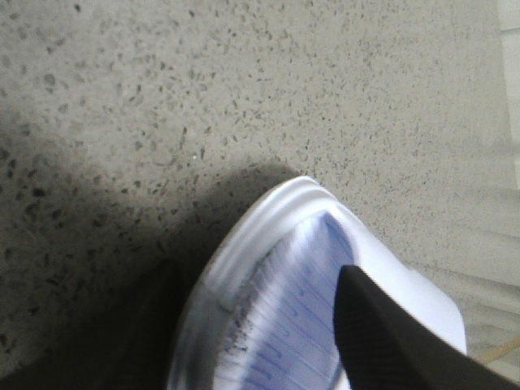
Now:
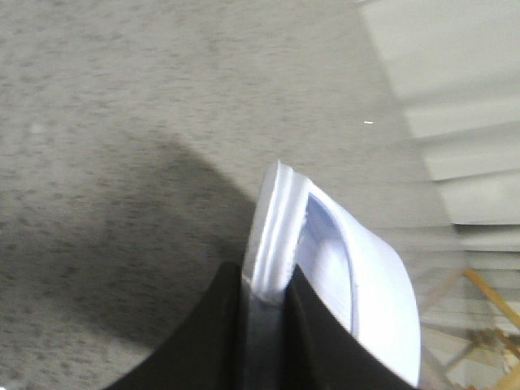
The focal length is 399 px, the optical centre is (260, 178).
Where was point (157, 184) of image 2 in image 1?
hidden
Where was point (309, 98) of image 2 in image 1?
[438, 131]
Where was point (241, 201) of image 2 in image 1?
hidden
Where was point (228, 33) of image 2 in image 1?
[384, 47]
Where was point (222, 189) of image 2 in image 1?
hidden
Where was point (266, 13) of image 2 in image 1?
[422, 29]
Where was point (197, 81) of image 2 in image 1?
[345, 97]
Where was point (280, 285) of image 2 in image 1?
moved
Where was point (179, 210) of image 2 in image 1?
hidden
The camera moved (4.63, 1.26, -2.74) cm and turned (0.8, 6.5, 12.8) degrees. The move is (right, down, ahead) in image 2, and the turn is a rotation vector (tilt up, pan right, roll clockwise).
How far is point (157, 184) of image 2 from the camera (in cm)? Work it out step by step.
In image 1: hidden, so can't triangulate
Depth by eye ≈ 20.1 cm
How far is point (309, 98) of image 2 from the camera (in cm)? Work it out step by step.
In image 1: (438, 131)
Lens distortion: small
Without the rotation = (438, 131) rotated by (-0.8, -6.5, -12.8) degrees = (373, 107)
Parallax in x = 373 - 309 = 64 px
Pixels from centre = 373 - 260 = 113 px
Depth = (focal length * move right - pixels from centre * move ahead) / parallax = (399 * 4.63 - 113 * (-2.74)) / 64 = (1847.37 - (-309.62)) / 64 = 2156.99 / 64 = 33.7 cm
